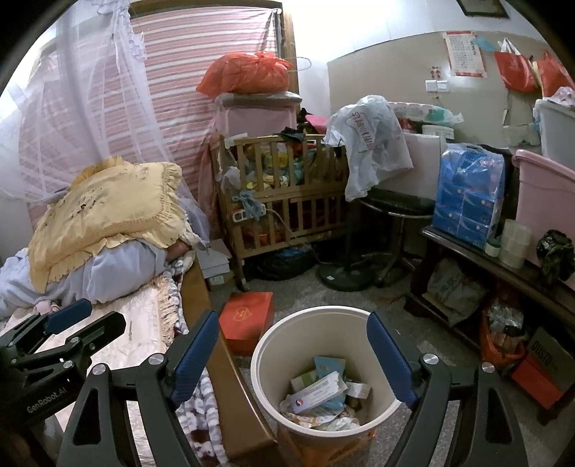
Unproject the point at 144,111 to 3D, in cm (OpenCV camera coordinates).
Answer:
(-64.4, -64.0, 67.3)

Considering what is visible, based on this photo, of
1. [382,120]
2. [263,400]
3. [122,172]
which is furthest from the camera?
[382,120]

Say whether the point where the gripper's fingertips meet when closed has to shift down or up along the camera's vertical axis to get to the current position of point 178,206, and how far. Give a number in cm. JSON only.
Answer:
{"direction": "up", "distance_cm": 18.3}

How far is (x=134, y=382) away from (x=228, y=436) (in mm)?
237

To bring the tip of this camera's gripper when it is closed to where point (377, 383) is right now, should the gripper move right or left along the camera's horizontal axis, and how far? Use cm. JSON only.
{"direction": "right", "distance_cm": 19.0}

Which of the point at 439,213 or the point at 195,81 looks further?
the point at 195,81

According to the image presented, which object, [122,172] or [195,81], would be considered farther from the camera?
[195,81]

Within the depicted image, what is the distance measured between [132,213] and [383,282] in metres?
1.23

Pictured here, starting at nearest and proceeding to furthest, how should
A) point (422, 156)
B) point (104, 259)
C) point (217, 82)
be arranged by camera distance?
point (104, 259), point (422, 156), point (217, 82)

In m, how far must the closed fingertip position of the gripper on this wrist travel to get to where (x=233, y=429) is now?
0.23

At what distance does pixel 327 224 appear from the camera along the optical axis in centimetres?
134.6

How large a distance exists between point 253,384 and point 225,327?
613 millimetres

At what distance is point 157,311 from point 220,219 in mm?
1191

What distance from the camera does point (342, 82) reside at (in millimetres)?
1545

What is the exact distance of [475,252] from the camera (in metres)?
0.60

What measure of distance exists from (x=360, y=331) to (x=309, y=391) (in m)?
0.17

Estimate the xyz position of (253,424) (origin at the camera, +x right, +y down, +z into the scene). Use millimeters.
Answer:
(-47, 224, 227)

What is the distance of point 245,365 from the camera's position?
817mm

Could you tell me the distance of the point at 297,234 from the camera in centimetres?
127.6

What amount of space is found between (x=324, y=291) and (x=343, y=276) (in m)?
0.15

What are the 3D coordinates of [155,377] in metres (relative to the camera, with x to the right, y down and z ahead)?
(-0.051, 0.047, 0.063)

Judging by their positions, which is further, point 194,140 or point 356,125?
point 194,140

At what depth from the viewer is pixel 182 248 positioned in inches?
23.78

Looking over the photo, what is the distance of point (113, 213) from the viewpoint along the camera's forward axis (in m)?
0.46

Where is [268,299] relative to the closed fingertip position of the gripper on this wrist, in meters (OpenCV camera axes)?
(-0.095, 0.169, 0.880)

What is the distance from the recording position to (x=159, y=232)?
51.8cm

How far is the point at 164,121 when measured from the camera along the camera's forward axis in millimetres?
1206
